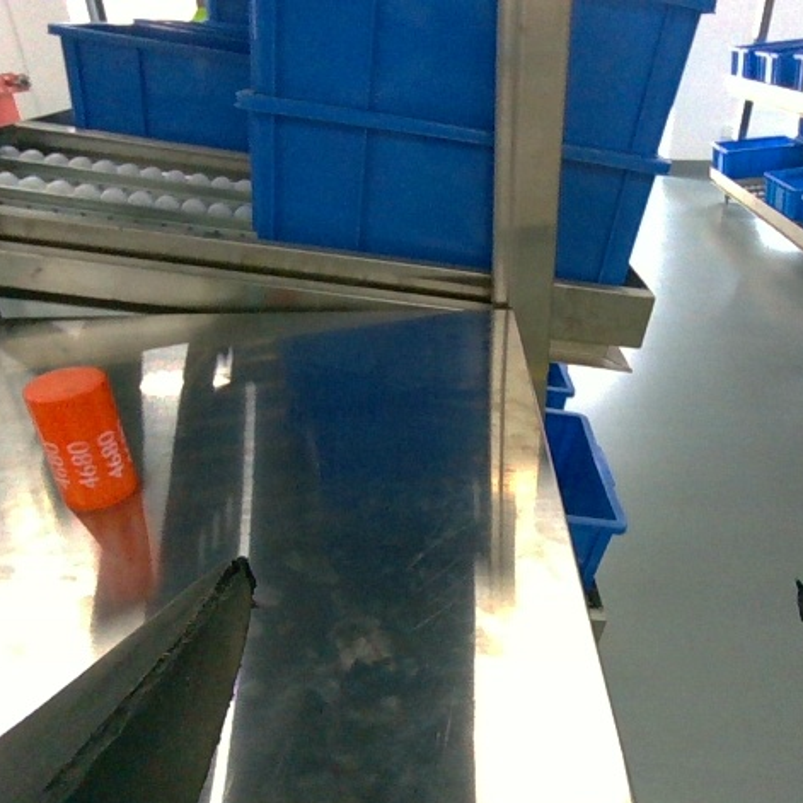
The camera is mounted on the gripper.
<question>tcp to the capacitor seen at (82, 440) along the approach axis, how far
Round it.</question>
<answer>28 cm</answer>
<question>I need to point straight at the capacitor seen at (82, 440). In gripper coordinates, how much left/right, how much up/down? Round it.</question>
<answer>Left: 25 cm, down: 15 cm</answer>
